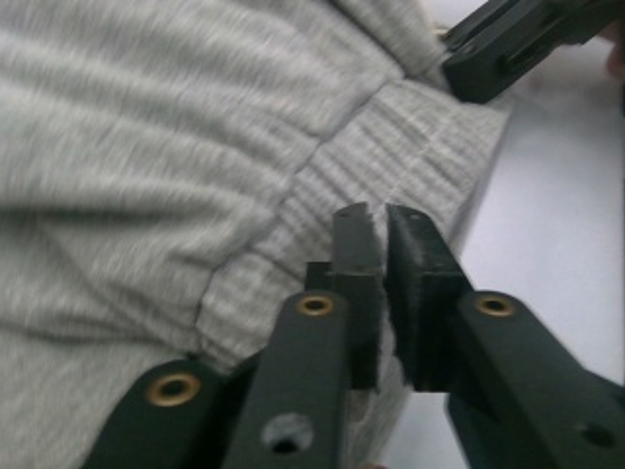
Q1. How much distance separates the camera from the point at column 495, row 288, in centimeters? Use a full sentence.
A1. By my estimate, the point at column 495, row 288 is 14 cm from the camera.

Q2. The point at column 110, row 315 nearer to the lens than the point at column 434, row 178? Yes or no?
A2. Yes.

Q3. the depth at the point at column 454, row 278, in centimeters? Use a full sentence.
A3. The camera is separated from the point at column 454, row 278 by 8 cm.

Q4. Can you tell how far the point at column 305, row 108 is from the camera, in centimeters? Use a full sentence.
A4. The camera is separated from the point at column 305, row 108 by 11 cm.

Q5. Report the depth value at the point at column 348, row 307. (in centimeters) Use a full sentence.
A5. Along the camera's viewing axis, the point at column 348, row 307 is 8 cm out.

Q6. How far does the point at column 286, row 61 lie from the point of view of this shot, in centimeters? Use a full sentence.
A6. Looking through the camera, the point at column 286, row 61 is about 11 cm away.

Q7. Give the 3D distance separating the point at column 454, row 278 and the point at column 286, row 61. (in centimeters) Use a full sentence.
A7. The estimated distance from the point at column 286, row 61 to the point at column 454, row 278 is 7 cm.

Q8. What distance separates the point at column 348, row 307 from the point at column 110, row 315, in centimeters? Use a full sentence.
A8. The real-world distance between the point at column 348, row 307 and the point at column 110, row 315 is approximately 6 cm.

